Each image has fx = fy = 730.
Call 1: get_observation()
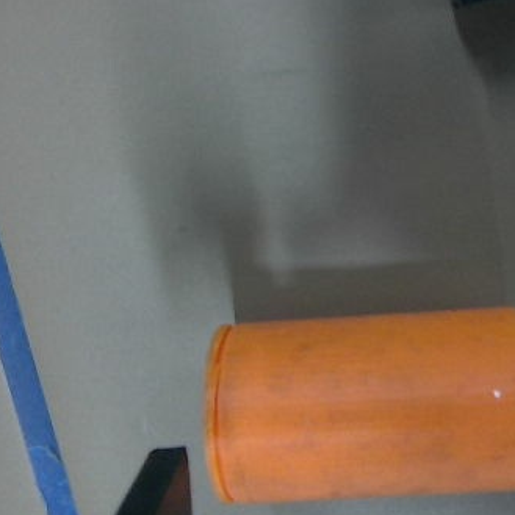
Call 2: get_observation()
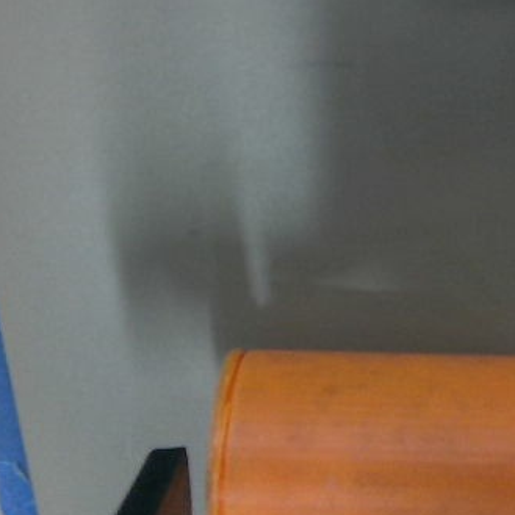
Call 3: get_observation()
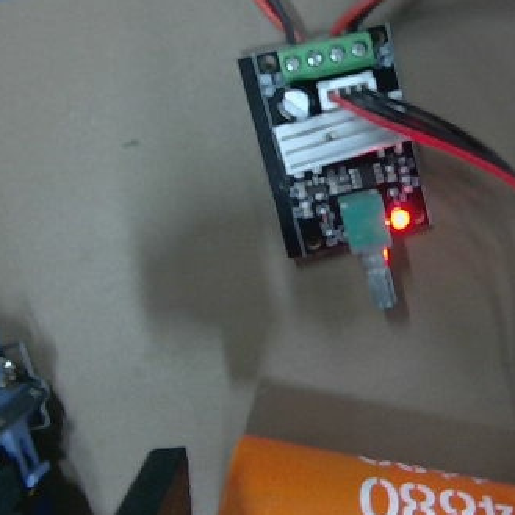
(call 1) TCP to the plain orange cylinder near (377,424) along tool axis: 9 millimetres
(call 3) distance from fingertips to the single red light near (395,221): 54 millimetres
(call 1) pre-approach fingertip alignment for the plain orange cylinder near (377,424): left by 6 millimetres; up by 4 millimetres
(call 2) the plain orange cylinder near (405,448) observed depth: 147 millimetres
